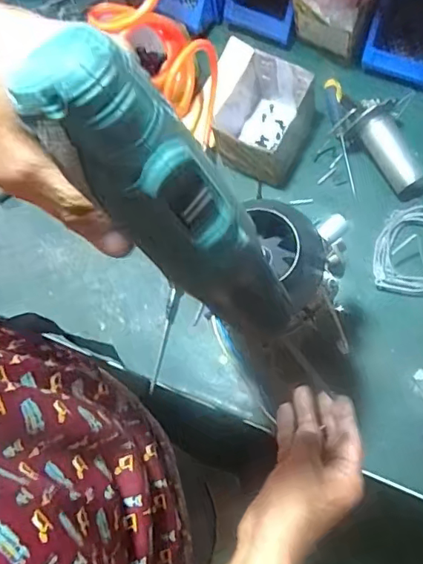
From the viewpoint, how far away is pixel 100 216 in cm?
26.5

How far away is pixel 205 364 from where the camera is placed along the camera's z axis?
0.742m

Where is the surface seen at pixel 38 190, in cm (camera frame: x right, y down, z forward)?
(-7.6, -4.1, 25.2)

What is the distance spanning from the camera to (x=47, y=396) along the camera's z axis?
325 mm

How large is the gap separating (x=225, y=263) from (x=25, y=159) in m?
0.097

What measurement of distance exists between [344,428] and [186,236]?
11.72 inches

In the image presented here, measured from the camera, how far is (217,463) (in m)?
0.753

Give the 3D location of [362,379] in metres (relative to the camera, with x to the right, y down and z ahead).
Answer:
(0.214, 0.139, 0.692)

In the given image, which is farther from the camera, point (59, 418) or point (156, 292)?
point (156, 292)

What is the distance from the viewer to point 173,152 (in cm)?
21.1

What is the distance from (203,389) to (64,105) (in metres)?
0.583

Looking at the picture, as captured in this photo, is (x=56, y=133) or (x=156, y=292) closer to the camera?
(x=56, y=133)

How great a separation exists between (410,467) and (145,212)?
0.567 m

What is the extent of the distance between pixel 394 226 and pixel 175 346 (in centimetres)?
36.6

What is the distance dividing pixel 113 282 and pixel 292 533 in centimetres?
51.3

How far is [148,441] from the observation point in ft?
1.444

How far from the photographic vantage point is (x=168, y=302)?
0.772 metres

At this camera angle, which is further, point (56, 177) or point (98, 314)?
point (98, 314)

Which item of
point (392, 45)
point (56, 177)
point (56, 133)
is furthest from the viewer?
point (392, 45)

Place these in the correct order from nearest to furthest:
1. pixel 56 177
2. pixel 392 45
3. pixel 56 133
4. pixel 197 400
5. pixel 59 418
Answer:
pixel 56 133 → pixel 56 177 → pixel 59 418 → pixel 197 400 → pixel 392 45

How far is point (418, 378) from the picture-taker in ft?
2.184

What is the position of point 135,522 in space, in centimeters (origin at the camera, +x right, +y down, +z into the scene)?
(-5.2, 17.2, 36.8)

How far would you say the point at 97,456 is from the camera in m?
0.354
